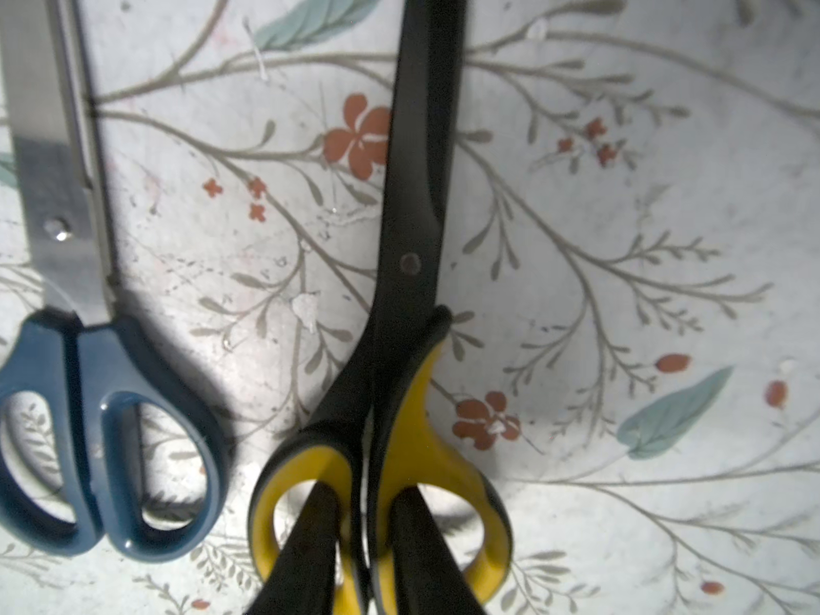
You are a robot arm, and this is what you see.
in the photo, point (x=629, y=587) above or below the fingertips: below
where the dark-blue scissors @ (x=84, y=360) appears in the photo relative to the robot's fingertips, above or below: above
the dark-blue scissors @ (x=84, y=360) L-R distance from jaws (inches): 3 to the left
